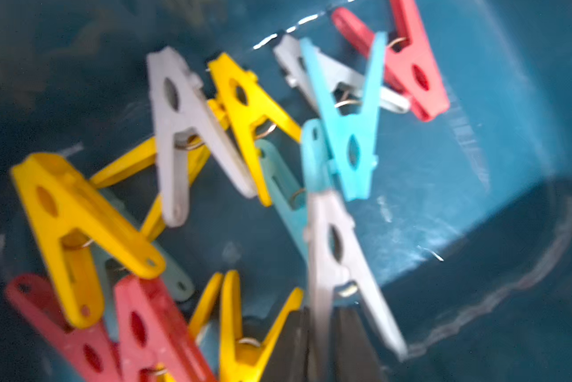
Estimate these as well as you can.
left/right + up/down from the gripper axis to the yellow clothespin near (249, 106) 26 mm to the left, then 52 mm up
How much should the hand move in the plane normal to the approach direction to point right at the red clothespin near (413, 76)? 39 mm to the right, then 60 mm up
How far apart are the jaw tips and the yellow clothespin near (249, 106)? 75 mm
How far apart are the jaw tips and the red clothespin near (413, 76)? 93 mm
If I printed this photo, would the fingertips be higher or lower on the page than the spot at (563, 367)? higher
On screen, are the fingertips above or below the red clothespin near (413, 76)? below
